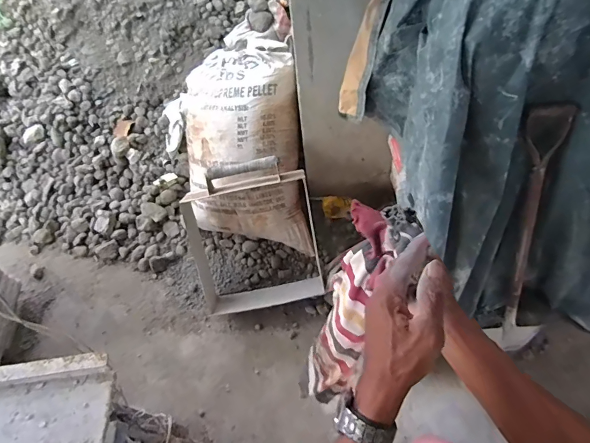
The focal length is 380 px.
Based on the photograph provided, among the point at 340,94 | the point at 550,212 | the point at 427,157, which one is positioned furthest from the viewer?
the point at 340,94

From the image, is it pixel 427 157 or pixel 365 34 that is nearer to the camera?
pixel 427 157

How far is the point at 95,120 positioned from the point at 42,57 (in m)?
0.423

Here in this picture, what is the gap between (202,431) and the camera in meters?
1.395

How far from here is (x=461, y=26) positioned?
2.680ft

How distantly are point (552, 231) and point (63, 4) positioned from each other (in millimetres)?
2338

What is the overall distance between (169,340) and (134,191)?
726mm

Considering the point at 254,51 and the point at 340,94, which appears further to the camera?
the point at 254,51

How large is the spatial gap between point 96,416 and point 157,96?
1.647 meters

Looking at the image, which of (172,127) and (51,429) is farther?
(172,127)

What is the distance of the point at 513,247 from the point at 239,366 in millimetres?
1076

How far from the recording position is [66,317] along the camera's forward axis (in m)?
1.709

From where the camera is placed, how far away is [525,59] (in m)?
0.796

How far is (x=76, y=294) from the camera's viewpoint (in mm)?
1779

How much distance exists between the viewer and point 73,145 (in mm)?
1949

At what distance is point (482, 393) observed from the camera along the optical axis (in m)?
0.440

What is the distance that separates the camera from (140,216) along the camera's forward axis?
1.836 meters

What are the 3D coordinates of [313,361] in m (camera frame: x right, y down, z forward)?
(0.052, 0.373, 1.030)

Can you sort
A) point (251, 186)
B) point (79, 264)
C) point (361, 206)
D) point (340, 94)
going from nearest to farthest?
point (361, 206), point (340, 94), point (251, 186), point (79, 264)

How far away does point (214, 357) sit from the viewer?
5.063ft

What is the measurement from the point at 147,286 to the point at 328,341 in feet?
3.837

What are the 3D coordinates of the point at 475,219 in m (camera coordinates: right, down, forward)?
(0.521, -0.007, 1.073)

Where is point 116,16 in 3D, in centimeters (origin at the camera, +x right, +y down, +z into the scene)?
(-87.1, -100.2, 189.2)
